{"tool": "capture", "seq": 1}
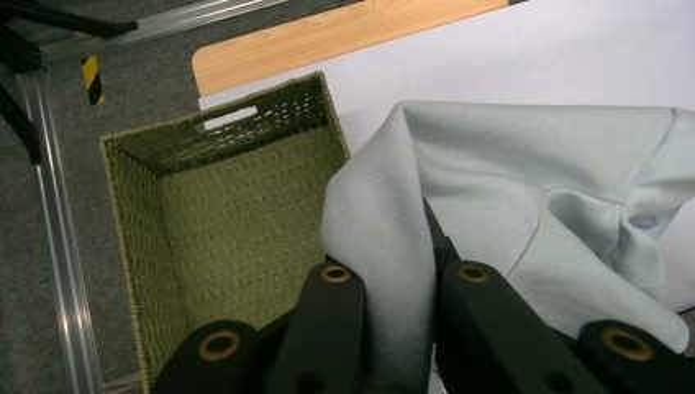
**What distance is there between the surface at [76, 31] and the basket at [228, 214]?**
The distance is about 1317 millimetres.

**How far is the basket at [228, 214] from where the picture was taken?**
Estimated at 483 millimetres.

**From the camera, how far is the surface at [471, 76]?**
That's 534 millimetres.

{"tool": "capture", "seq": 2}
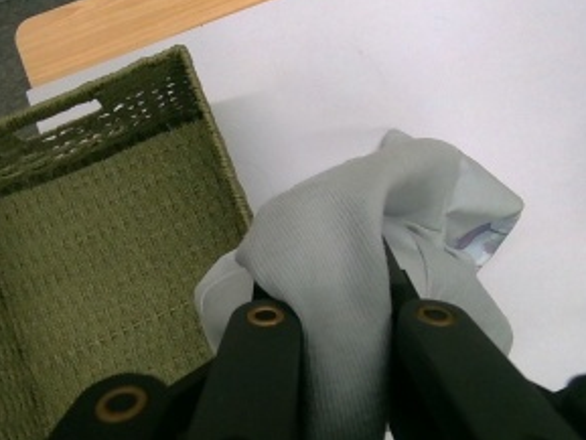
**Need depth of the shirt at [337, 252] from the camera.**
The camera is 84 millimetres from the shirt at [337, 252].

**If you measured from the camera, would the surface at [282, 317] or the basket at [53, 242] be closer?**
The surface at [282, 317].

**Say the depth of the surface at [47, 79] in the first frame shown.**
Roughly 1264 millimetres from the viewpoint.

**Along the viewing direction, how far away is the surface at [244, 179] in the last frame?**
About 460 millimetres.

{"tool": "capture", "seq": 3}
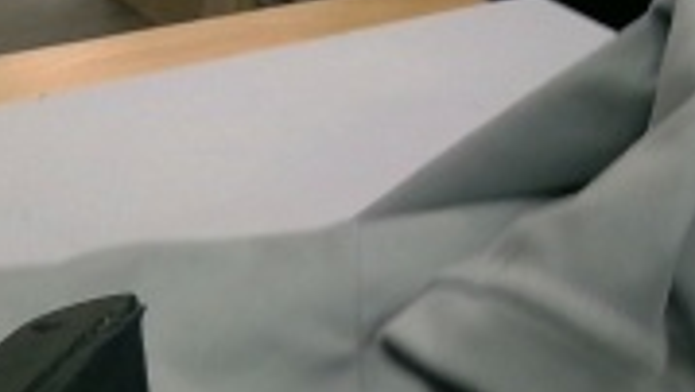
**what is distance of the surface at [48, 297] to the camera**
303 millimetres or so.

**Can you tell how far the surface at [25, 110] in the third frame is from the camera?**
It's roughly 441 millimetres from the lens.

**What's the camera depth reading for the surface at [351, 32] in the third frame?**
576 millimetres from the camera.

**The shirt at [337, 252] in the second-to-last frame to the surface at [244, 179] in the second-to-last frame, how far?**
They're about 384 millimetres apart.

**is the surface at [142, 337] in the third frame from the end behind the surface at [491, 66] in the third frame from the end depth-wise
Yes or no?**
no

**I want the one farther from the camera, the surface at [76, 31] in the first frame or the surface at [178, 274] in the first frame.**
I think the surface at [76, 31] in the first frame.

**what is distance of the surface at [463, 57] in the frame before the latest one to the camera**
Depth: 490 millimetres.

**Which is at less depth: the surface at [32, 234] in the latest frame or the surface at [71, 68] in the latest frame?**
The surface at [32, 234] in the latest frame.

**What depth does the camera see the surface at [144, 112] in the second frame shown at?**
It's about 416 millimetres away.

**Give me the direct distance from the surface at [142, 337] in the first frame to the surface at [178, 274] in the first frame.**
I'd say 128 millimetres.

